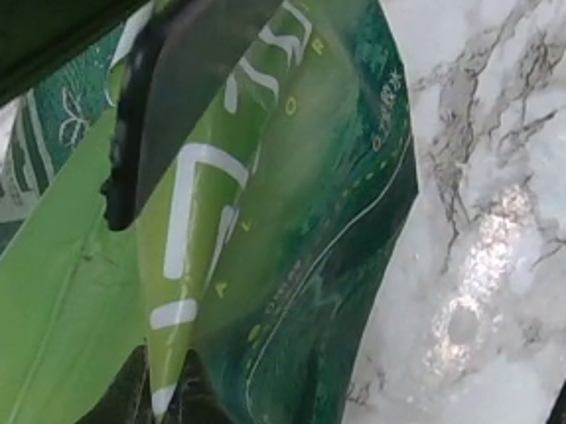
[request] how far is it the surface at (127,413) to the surface at (328,300)
[reply] About 12 centimetres
[request] how far is it the surface at (535,83) to the surface at (430,308)
[reply] About 11 centimetres
[request] how far is it the surface at (245,251) to the surface at (144,361)
[reply] About 4 centimetres
